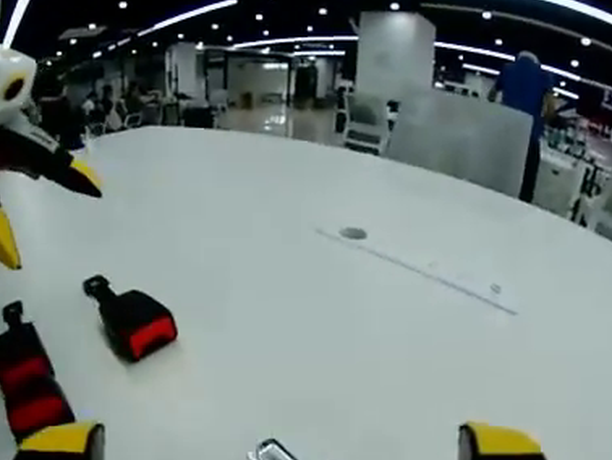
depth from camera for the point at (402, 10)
4.67 meters
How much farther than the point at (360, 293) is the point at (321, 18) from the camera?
5.11 meters
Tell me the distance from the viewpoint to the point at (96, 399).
0.20 meters
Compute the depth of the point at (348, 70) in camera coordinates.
5.44 meters
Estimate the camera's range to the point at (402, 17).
4.53 meters
